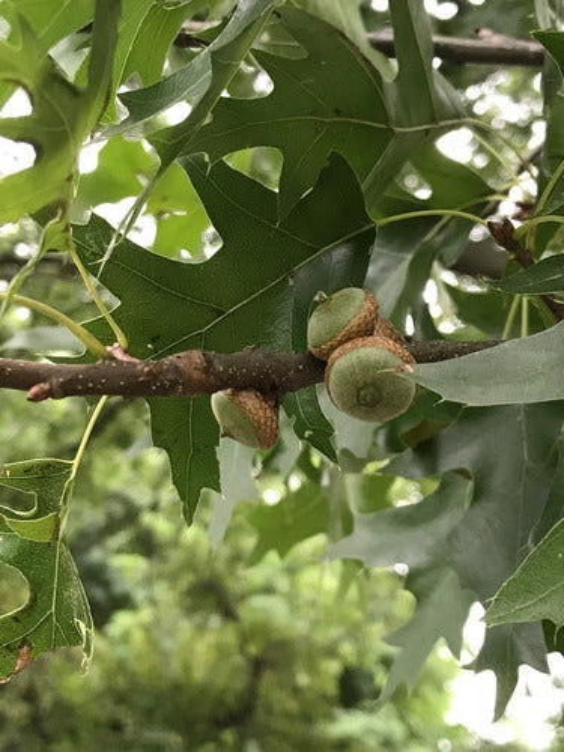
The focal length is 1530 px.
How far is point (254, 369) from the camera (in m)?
0.213
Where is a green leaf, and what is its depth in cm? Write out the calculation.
Position in the image: (238, 303)
Edge pixels: (154, 435), (334, 158)
Apparent size = sqrt((334 - 154)^2 + (435 - 158)^2) = 330 px
Real size ≈ 5.3 cm
Depth = focal length * real size / apparent size = 1530 * 5.3 / 330 = 24.6 cm
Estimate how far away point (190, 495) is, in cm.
24.4
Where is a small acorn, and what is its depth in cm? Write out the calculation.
Position in the image: (370, 379)
Edge pixels: (327, 366), (415, 393)
Apparent size = sqrt((415 - 327)^2 + (393 - 366)^2) = 92 px
Real size ≈ 1.3 cm
Depth = focal length * real size / apparent size = 1530 * 1.3 / 92 = 21.6 cm
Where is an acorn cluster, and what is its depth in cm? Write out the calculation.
Position in the image: (346, 370)
Edge pixels: (221, 430), (400, 334)
Apparent size = sqrt((400 - 221)^2 + (430 - 334)^2) = 203 px
Real size ≈ 2.9 cm
Depth = focal length * real size / apparent size = 1530 * 2.9 / 203 = 21.9 cm
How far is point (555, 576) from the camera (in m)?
0.203
